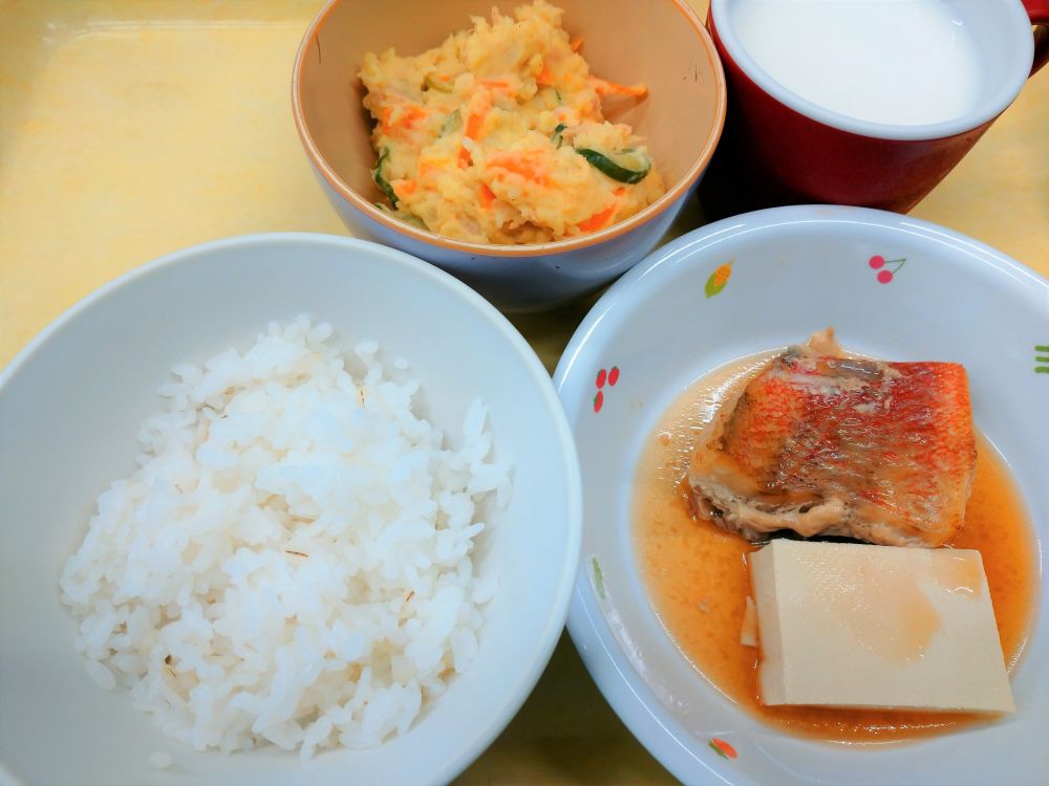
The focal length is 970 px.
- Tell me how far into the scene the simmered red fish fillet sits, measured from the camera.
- Around 23.8 cm.
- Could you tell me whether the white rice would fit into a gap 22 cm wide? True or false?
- True
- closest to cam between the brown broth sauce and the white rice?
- Going with the white rice.
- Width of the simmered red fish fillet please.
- roughly 6.9 cm
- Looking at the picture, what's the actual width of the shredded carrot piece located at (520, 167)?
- About 0.5 cm across.
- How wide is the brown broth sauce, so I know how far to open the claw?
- It's about 9.3 cm across.
